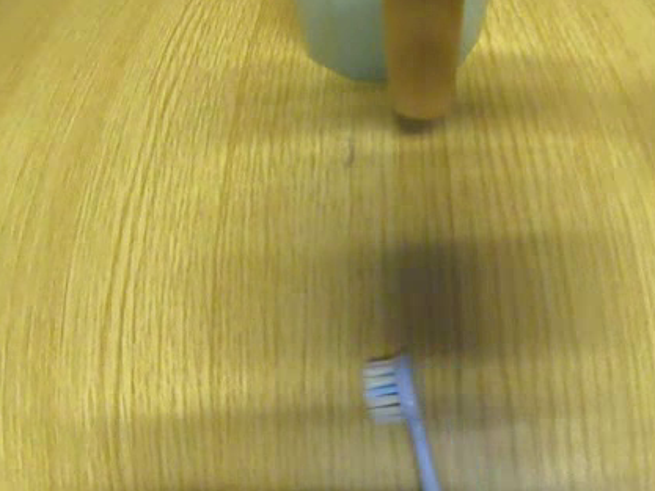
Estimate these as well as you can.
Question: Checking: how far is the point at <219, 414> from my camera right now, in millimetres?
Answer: Around 156 mm

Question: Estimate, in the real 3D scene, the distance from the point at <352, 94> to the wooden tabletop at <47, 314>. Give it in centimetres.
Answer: Around 15.8 cm

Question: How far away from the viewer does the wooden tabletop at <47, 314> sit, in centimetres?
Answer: Around 18.4 cm

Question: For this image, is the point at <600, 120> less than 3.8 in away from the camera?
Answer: No

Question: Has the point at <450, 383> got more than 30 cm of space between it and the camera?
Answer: No

